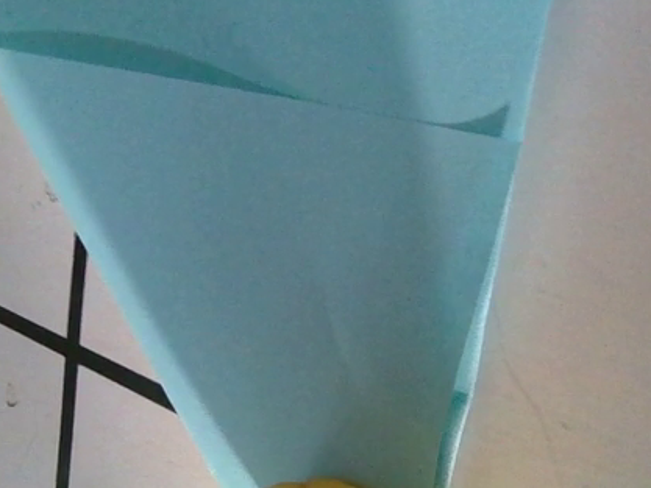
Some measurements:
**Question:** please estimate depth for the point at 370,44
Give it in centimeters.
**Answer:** around 8 cm

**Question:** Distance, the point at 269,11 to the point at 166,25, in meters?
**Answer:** around 0.02 m

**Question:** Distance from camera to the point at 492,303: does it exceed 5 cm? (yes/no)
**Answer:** yes

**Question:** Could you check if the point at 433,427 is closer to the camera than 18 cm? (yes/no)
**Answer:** yes

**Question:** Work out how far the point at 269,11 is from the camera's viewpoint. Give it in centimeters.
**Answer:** around 9 cm

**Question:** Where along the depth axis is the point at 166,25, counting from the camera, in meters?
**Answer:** around 0.10 m

